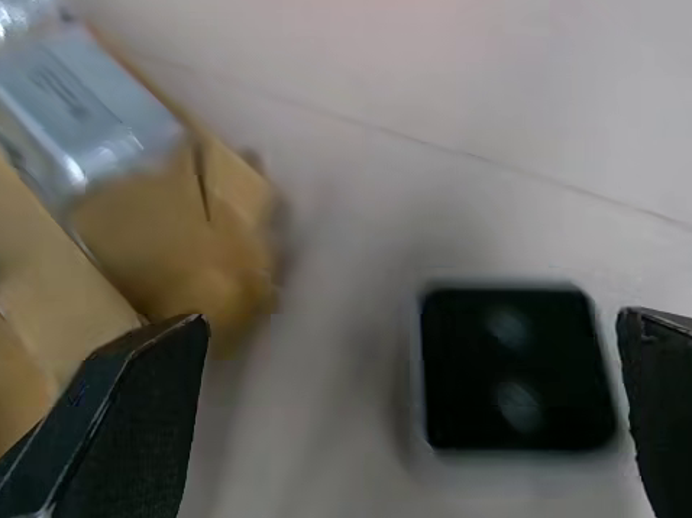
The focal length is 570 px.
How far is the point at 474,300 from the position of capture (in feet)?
0.471

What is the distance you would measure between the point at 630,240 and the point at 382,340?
8.0 centimetres

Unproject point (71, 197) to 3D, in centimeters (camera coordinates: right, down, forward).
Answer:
(-5.6, -1.3, 11.8)

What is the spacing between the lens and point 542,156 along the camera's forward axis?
183 millimetres

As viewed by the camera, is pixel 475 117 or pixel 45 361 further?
pixel 475 117

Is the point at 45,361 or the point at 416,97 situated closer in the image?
the point at 45,361

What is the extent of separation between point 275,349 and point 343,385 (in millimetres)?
19

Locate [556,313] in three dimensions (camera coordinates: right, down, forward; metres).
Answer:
(0.052, 0.013, 0.141)

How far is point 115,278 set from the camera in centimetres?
11.7

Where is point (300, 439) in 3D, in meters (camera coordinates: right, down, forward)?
(-0.010, 0.040, 0.126)

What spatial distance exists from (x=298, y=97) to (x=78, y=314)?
0.112 meters

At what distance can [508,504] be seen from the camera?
0.381ft

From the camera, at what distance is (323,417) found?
129mm

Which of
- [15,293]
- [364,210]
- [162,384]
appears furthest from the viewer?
[364,210]

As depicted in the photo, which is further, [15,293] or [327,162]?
[327,162]

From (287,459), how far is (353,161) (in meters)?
0.092

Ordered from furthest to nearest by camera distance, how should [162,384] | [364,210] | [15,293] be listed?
[364,210], [15,293], [162,384]

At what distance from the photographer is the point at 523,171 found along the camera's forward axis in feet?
0.586

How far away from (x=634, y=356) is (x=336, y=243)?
8.4 cm

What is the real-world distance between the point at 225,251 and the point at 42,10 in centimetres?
8.4

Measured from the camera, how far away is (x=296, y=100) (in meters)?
0.192

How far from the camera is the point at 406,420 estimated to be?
12.8 cm

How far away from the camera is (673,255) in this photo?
0.523 ft
